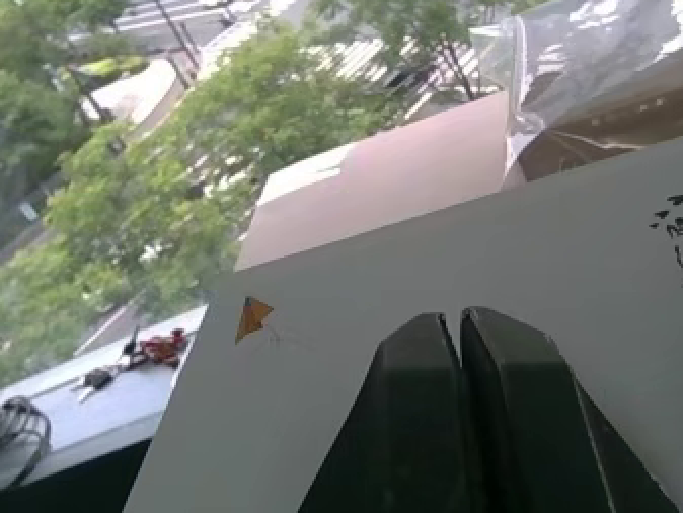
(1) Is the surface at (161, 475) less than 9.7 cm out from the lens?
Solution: no
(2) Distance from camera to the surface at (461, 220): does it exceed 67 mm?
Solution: yes
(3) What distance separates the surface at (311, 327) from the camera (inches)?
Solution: around 5.6 in
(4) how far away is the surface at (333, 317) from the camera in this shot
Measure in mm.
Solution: around 142 mm
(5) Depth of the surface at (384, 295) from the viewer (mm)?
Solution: around 140 mm
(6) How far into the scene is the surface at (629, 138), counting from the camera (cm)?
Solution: around 25.9 cm
